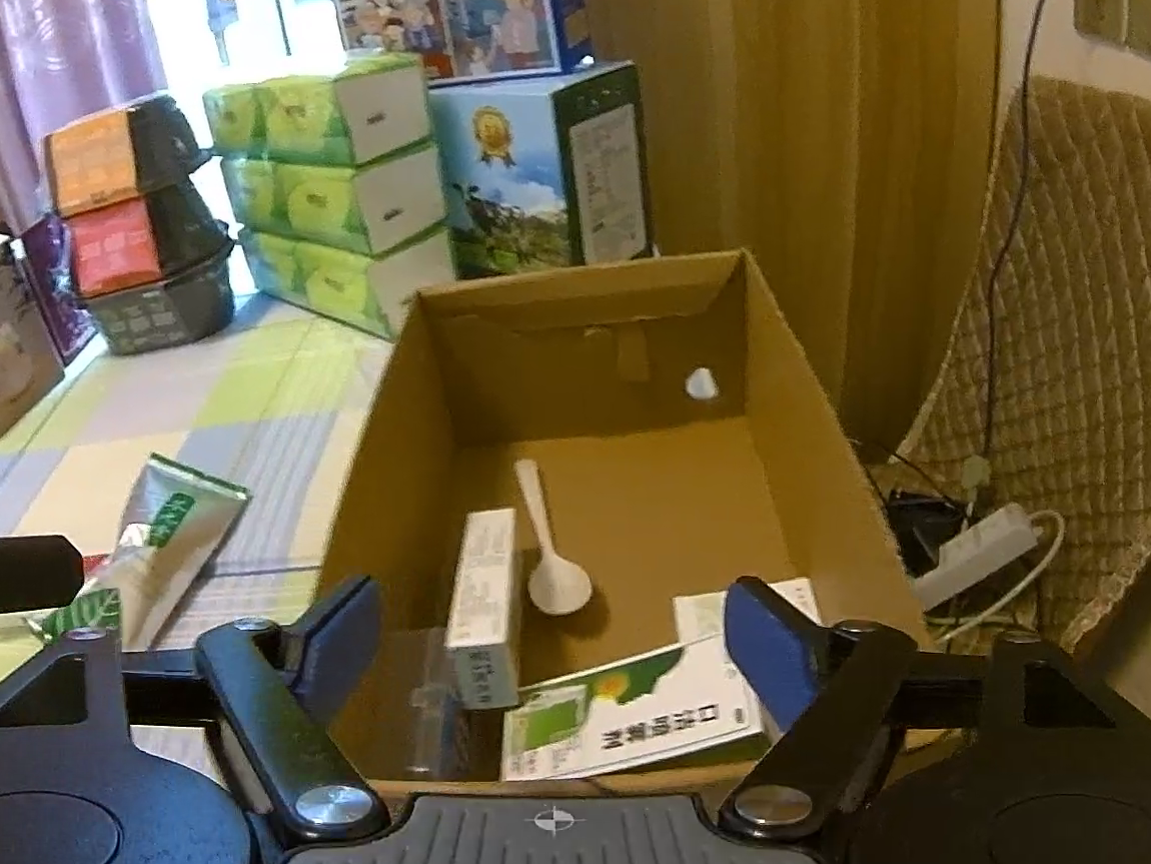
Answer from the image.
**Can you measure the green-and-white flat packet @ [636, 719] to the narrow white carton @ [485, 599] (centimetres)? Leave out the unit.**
9.3

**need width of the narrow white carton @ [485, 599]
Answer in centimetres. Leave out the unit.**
3.3

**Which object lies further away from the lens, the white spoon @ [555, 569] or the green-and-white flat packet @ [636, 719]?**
white spoon

